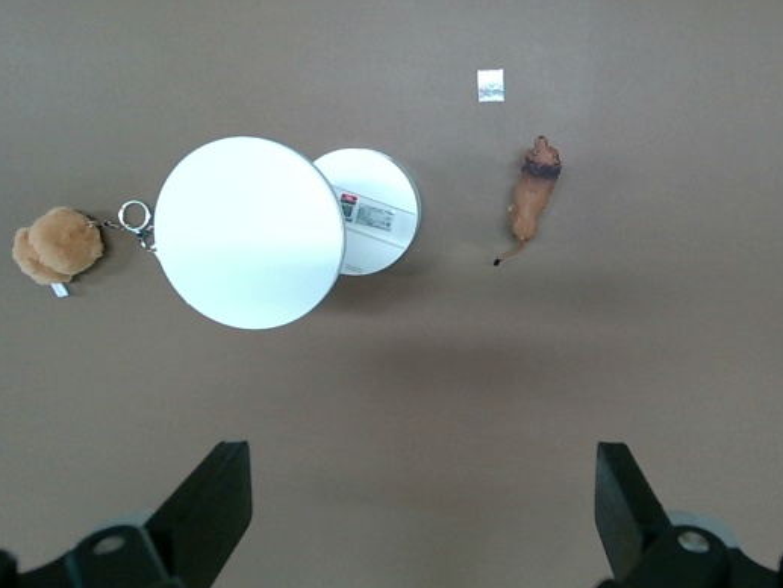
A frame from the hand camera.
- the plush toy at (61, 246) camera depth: 54.2 cm
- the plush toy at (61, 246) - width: 7.8 cm
